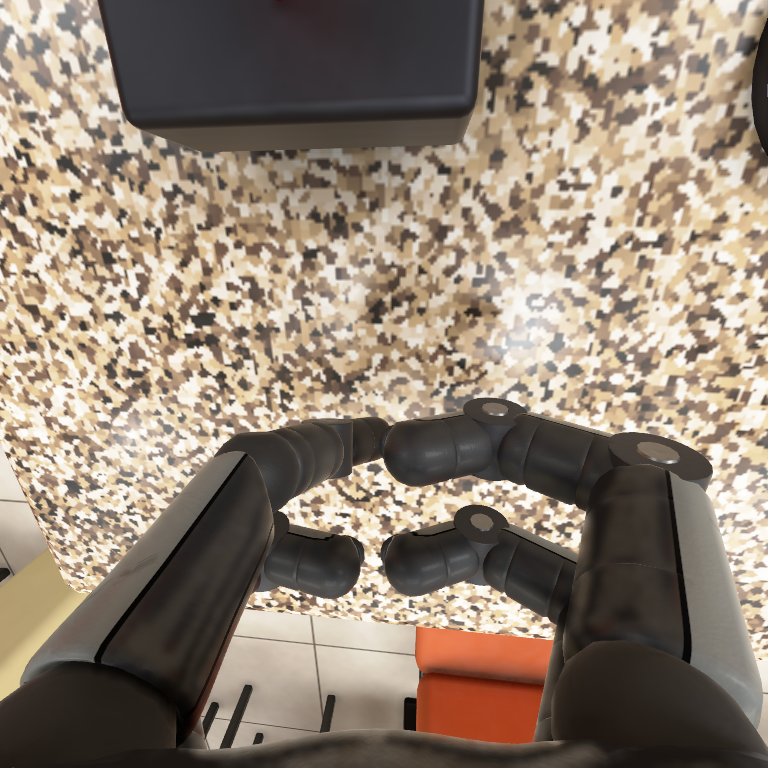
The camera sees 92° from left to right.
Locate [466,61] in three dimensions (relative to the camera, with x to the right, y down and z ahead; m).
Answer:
(0.018, -0.072, 0.082)

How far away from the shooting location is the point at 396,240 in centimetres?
14.7

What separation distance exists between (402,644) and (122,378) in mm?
1537

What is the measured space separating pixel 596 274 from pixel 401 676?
1.75 metres

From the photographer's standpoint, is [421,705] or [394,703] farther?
[394,703]

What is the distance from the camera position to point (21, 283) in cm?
17.2

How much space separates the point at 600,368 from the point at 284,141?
14.7 centimetres

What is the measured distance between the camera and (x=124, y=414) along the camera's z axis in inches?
7.63

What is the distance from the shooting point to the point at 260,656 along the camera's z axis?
1.48 metres

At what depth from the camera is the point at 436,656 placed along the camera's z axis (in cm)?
60.6

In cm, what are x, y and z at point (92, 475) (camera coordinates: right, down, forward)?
(-16.8, 5.3, 21.2)

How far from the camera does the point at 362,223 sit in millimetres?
146

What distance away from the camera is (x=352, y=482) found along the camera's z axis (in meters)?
0.20

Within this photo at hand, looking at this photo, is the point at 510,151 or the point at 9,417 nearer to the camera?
the point at 510,151

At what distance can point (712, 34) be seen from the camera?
115mm

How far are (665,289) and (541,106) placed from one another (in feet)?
0.27

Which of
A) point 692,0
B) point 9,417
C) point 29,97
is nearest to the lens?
point 692,0

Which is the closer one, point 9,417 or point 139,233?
point 139,233

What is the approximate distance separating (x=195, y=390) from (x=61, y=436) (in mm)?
91

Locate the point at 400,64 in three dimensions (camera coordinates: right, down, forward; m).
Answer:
(0.004, -0.072, 0.083)

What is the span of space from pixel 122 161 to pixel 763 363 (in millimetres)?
272

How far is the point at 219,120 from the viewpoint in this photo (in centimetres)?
9.2

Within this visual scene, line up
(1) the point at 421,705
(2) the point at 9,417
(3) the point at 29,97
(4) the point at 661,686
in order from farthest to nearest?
(1) the point at 421,705
(2) the point at 9,417
(3) the point at 29,97
(4) the point at 661,686
